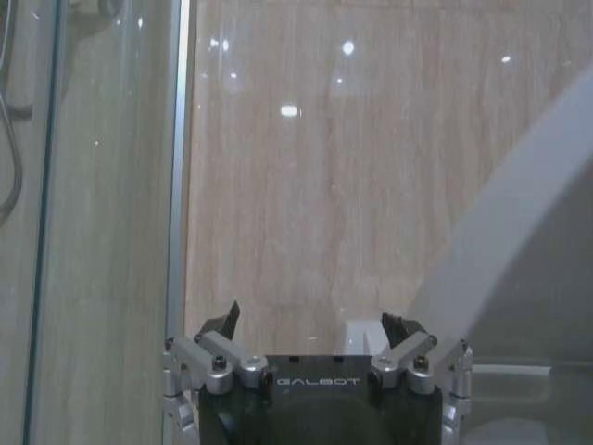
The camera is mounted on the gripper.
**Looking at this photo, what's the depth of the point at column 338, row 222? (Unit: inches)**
approx. 28.7 inches

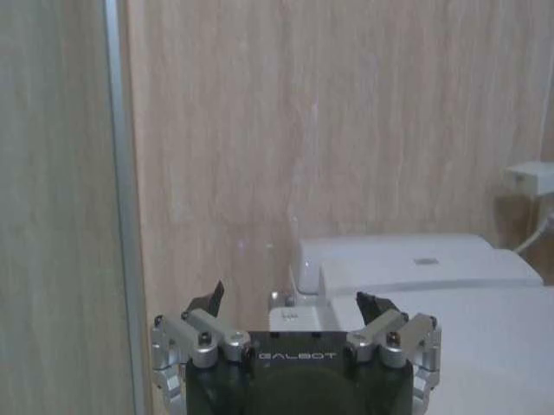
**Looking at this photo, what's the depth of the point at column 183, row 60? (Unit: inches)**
approx. 24.6 inches

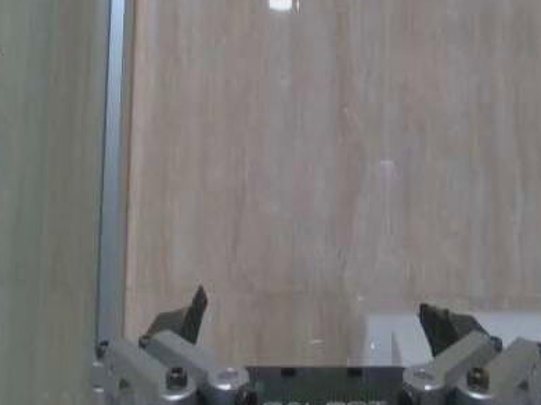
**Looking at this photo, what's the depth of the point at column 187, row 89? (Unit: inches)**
approx. 29.3 inches

